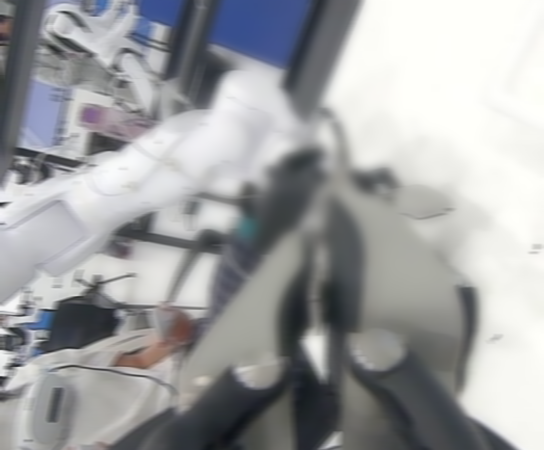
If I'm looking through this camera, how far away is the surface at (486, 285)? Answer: 416 millimeters.
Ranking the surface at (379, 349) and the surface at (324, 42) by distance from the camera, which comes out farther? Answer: The surface at (324, 42).
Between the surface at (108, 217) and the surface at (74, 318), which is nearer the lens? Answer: The surface at (108, 217).
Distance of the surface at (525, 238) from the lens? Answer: 387 millimeters.
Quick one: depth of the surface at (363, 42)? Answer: 683 millimeters.
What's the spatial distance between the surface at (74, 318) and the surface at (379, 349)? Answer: 2960 millimeters.
